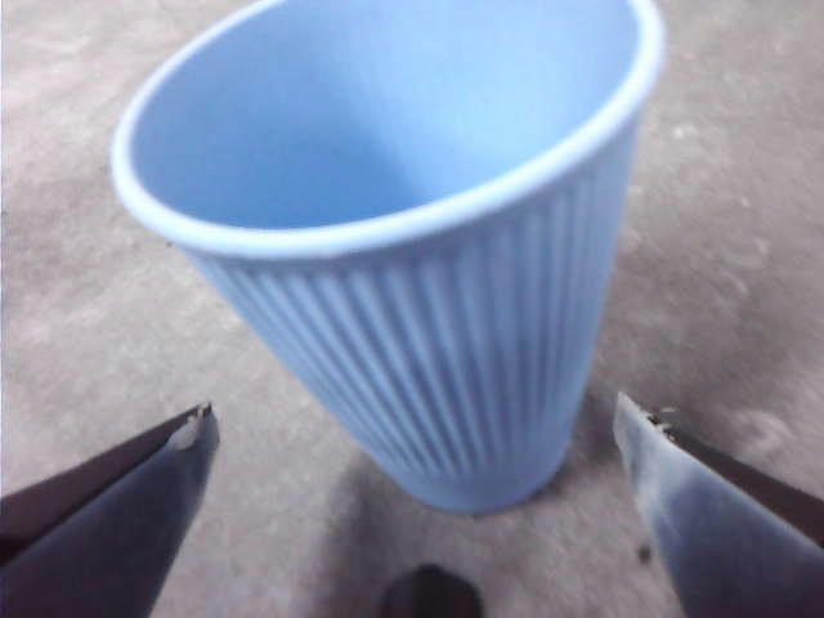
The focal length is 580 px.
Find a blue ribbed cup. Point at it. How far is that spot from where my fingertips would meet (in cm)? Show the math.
Where the fingertips would meet: pixel (421, 419), depth ≈ 13.4 cm
Blue ribbed cup: pixel (393, 180), depth ≈ 14.4 cm
Ahead = object depth - fingertip depth = 14.4 - 13.4 = 1.0 cm
Right of the fingertips ≈ -0.7 cm
Down from the fingertips ≈ -5.7 cm
Straight-line distance = sqrt(ahead^2 + right^2 + down^2) = sqrt(1.0^2 + (-0.7)^2 + (-5.7)^2) = 5.8 cm
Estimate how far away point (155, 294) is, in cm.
23.3
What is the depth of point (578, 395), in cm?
13.4
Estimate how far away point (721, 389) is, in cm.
15.8
